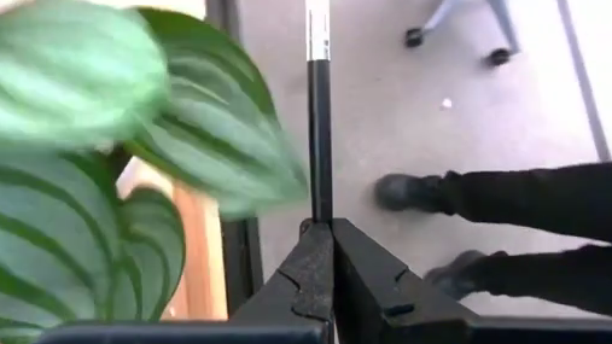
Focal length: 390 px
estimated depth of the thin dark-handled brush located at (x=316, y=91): 0.116 m.
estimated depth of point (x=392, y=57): 1.493 m.
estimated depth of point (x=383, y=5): 1.534 m.
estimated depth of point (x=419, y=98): 1.494 m.
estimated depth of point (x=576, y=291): 0.857 m.
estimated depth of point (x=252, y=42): 1.298 m.
